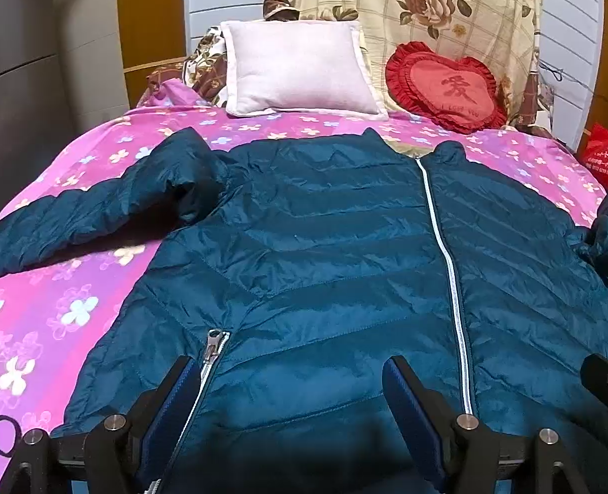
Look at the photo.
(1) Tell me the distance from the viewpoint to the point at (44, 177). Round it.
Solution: About 45 centimetres.
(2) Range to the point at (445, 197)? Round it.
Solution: About 38 centimetres.
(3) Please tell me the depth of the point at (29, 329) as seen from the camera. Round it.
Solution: About 20 centimetres.
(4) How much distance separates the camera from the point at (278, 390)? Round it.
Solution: About 17 centimetres.
